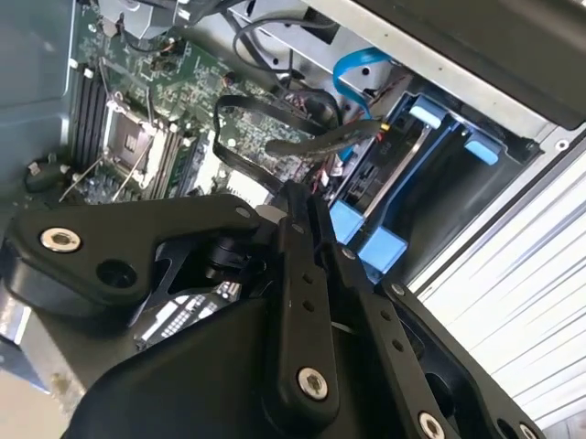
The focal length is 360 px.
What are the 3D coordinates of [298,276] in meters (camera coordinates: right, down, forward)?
(0.002, 0.015, 0.093)

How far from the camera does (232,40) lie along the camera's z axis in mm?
347

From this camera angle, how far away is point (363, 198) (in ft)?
0.712

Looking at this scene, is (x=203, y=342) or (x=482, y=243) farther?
(x=482, y=243)

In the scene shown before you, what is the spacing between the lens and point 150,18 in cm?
26.9

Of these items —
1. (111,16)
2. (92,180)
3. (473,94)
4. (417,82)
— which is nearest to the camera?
(473,94)

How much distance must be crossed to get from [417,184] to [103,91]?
1.165ft

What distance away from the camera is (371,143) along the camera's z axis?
0.205 metres

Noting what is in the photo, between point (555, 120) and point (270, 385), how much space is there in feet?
0.524

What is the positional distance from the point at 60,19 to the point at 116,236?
1.356 feet

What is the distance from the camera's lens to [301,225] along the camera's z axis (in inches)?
4.93

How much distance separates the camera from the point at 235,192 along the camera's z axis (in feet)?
1.312

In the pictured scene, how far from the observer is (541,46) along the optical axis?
0.469 feet

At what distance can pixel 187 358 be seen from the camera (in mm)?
67

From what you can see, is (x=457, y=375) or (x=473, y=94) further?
(x=473, y=94)

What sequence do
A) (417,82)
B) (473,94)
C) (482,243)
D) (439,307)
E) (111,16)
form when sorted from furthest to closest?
(439,307), (482,243), (111,16), (417,82), (473,94)

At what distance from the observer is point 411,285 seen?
0.214 metres

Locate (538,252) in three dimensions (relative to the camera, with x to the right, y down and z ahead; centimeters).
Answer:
(23.6, 3.3, 34.2)

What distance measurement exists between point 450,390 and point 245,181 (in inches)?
12.57

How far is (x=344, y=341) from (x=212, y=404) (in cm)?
3.9

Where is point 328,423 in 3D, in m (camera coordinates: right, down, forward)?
(0.006, 0.036, 0.062)

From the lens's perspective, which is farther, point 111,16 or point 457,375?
point 111,16

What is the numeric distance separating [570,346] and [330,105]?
1.137 feet
